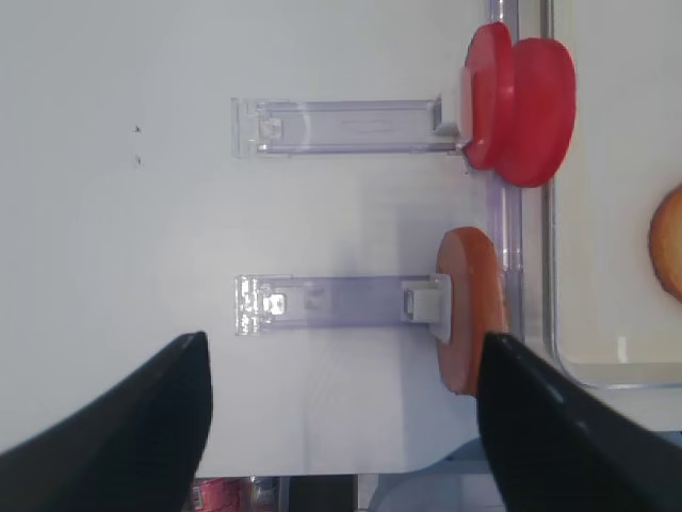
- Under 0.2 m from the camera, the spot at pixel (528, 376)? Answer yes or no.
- yes
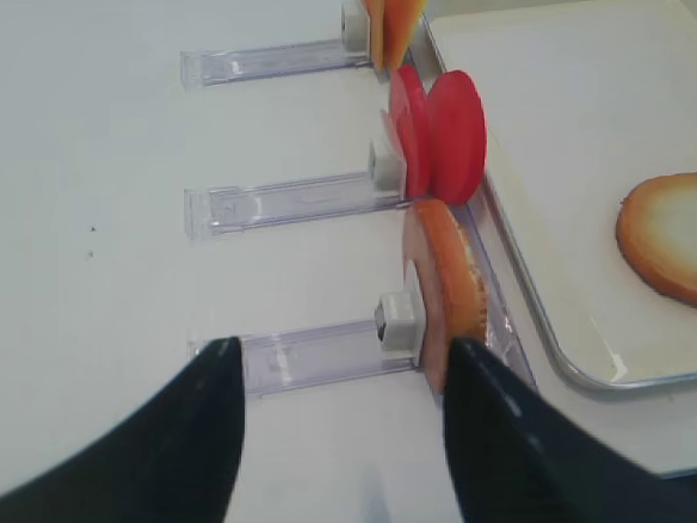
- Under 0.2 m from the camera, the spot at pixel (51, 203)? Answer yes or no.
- no
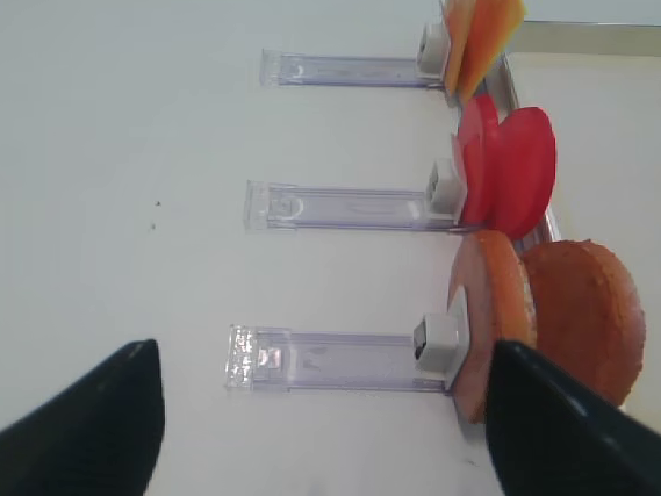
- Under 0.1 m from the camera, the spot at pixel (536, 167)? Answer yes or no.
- no
